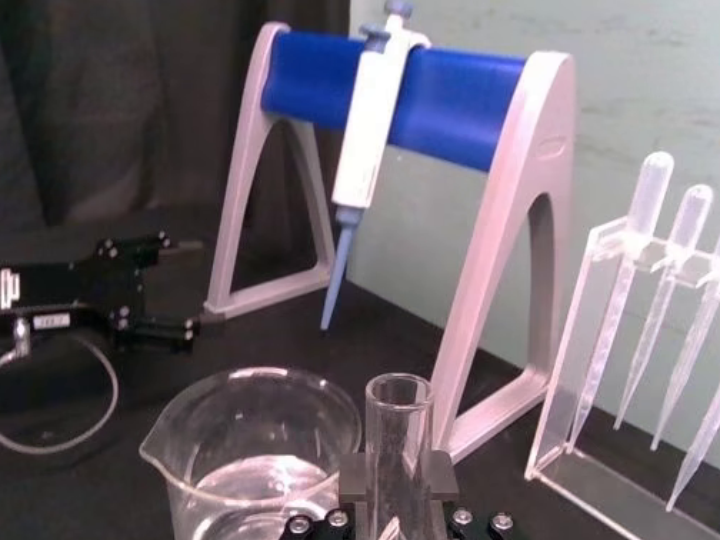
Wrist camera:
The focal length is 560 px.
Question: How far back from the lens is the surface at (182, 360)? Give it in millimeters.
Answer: 501

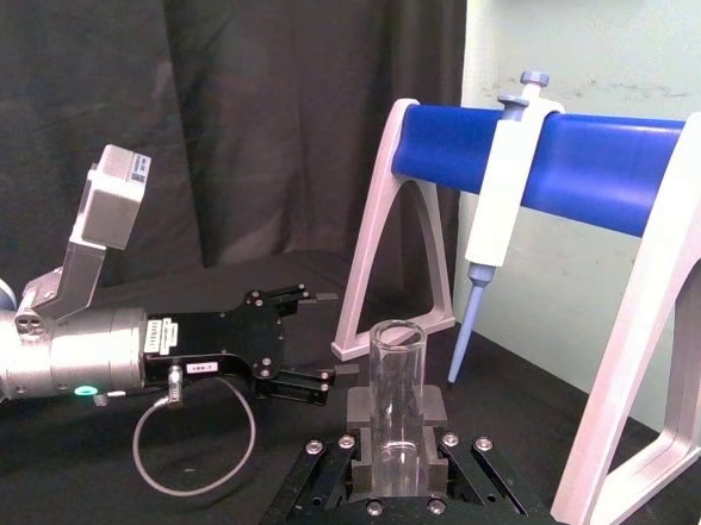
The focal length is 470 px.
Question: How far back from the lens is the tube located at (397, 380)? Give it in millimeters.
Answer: 137

